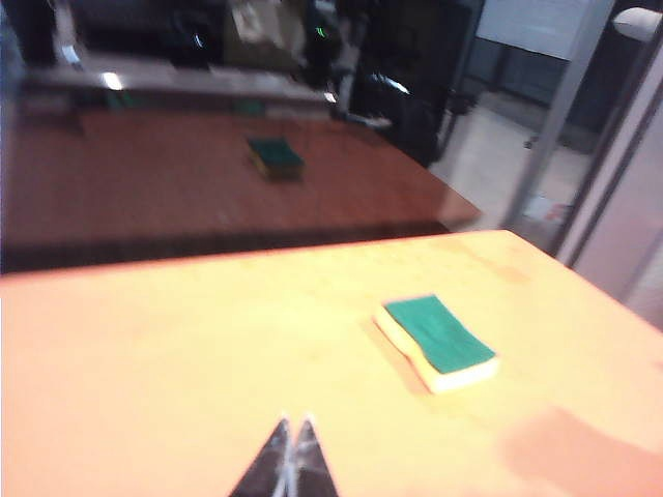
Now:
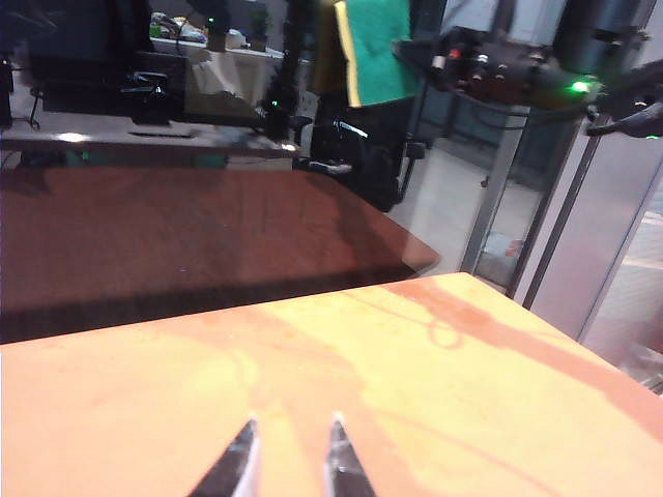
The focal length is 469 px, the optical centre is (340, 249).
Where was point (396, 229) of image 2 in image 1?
[436, 183]
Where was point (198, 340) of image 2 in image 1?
[235, 281]
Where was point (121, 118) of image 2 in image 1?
[161, 60]
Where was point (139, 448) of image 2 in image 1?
[177, 380]
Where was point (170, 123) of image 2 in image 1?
[209, 69]
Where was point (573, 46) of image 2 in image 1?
moved
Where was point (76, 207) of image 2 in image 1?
[116, 148]
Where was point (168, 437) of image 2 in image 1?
[205, 371]
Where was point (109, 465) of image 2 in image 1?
[148, 393]
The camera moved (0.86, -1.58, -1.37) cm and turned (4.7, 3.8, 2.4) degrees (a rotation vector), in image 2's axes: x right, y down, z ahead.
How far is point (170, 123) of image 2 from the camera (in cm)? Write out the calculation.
Match in image 1: (209, 69)
Lens distortion: small
With the camera's turn undone = (209, 69) rotated by (-4.7, -3.8, -2.4) degrees = (172, 115)
Shift in y = 115 - 123 = -8 px, too small to triangulate
Depth ≈ 113.8 cm
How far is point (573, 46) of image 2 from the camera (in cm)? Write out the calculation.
Match in image 1: it moved, so can't triangulate
Depth ≈ 40.2 cm
